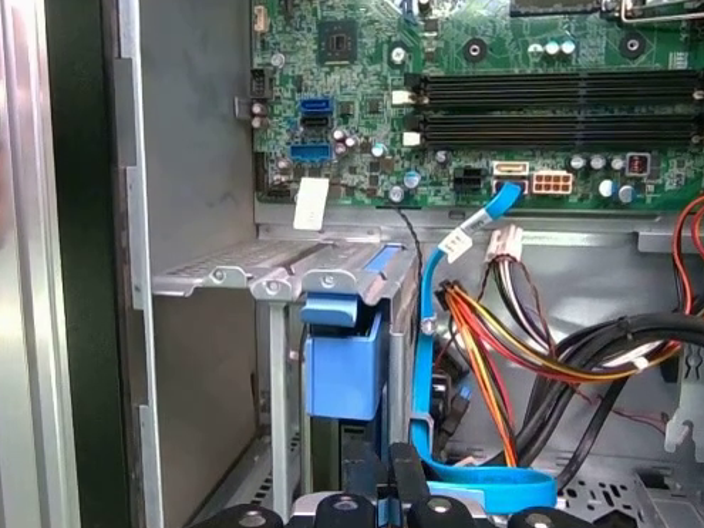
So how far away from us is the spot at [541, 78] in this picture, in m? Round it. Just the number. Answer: 0.28
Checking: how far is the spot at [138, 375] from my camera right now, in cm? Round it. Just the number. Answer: 18
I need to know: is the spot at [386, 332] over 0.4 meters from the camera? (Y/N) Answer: N
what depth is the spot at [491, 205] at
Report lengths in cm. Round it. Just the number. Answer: 25
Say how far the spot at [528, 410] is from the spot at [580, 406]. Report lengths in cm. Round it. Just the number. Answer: 7
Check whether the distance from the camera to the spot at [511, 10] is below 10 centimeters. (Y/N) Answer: N
